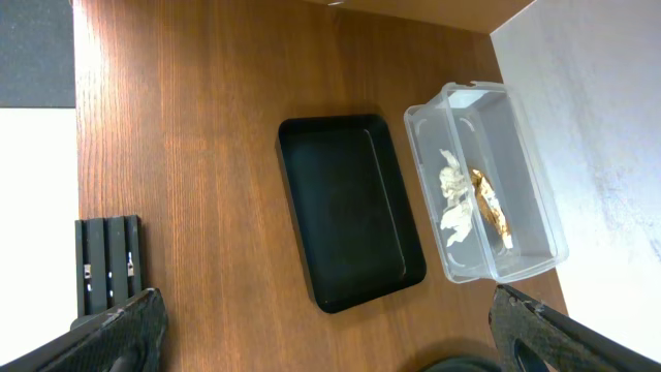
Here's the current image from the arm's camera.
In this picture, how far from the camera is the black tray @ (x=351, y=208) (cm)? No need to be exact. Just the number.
53
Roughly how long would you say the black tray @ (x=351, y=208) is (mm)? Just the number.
284
